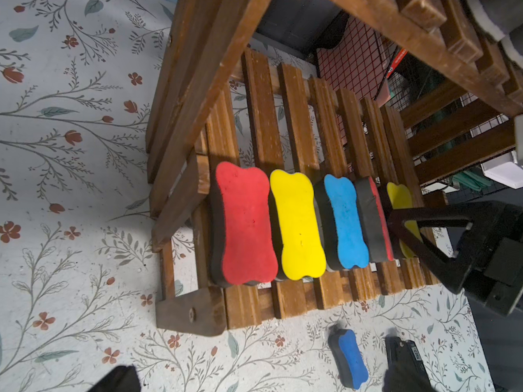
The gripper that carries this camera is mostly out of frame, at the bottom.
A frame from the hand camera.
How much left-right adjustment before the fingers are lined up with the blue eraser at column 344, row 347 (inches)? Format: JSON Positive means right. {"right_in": 4.7}
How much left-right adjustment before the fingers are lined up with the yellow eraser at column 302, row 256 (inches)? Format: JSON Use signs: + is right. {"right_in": 1.2}
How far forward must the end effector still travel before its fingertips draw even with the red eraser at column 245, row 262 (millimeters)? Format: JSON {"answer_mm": 62}
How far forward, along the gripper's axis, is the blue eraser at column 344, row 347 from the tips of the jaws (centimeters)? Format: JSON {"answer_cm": 18.7}
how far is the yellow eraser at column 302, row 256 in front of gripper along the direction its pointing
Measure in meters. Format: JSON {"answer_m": 0.083}
